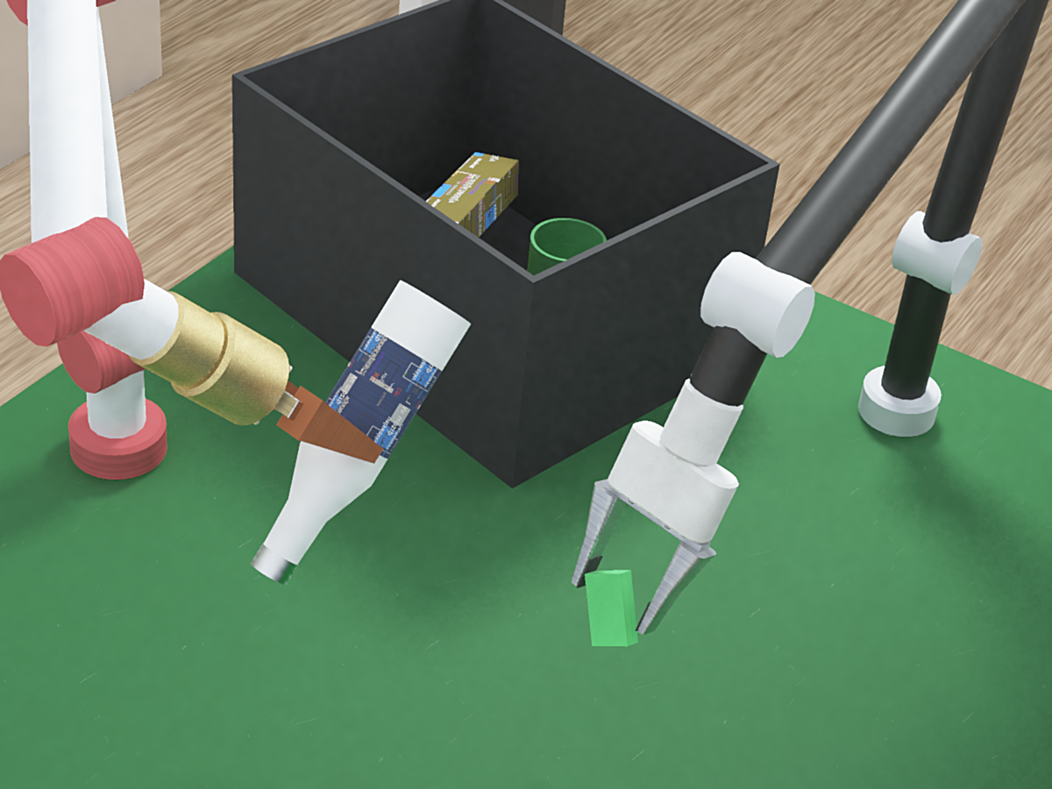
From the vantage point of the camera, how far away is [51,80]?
1.376m

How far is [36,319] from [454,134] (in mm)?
884

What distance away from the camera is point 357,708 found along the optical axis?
1541 millimetres

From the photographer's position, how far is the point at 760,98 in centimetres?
365.0

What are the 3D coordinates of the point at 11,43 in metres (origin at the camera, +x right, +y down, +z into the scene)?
(-0.806, -0.550, 3.170)

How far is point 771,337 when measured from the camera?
1368 millimetres

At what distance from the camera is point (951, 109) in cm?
367.7

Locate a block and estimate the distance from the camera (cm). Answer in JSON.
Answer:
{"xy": [611, 607], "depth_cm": 147.9}

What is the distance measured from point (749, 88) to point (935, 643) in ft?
7.106

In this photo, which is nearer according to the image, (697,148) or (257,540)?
(257,540)

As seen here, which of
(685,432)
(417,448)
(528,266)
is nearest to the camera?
(685,432)

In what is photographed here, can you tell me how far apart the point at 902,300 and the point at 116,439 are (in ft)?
2.281

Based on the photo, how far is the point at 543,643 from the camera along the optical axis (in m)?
1.611

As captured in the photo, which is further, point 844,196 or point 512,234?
point 512,234

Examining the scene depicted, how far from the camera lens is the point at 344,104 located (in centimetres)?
194.3

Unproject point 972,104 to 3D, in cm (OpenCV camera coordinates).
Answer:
(37.1, -24.1, 168.2)

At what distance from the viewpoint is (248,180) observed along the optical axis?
1880 millimetres

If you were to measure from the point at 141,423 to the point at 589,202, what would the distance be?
521 millimetres
